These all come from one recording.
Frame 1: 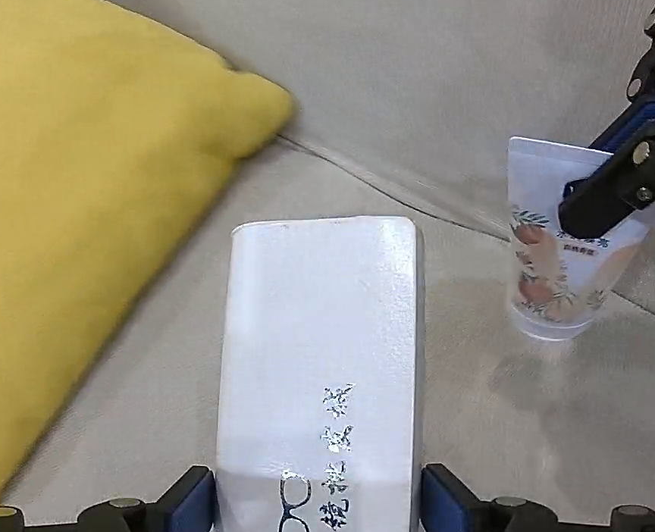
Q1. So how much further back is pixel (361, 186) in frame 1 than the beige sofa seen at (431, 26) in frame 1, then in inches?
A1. 3.5

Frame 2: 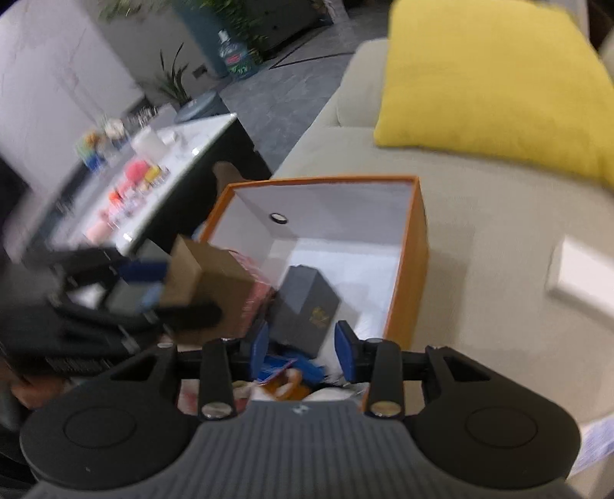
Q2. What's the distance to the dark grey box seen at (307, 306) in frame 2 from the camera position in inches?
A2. 9.9

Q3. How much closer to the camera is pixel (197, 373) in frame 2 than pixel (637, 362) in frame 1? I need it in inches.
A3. 8.7

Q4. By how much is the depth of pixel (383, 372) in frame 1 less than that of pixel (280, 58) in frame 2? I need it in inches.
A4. 86.9

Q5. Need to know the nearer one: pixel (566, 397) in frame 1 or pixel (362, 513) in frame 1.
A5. pixel (362, 513) in frame 1

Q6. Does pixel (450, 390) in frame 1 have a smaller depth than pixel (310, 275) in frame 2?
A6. No.

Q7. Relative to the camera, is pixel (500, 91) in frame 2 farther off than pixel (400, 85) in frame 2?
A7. No.

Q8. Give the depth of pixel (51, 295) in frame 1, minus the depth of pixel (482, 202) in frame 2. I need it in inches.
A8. 2.6

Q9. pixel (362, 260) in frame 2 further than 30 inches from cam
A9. No.

